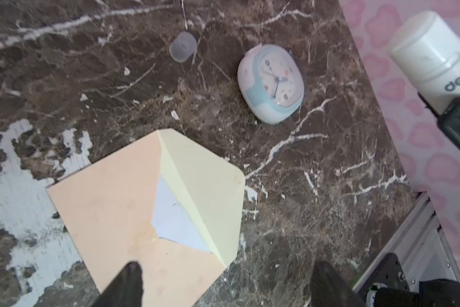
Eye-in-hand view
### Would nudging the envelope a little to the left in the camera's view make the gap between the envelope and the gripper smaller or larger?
Larger

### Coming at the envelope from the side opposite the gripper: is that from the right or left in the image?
Left

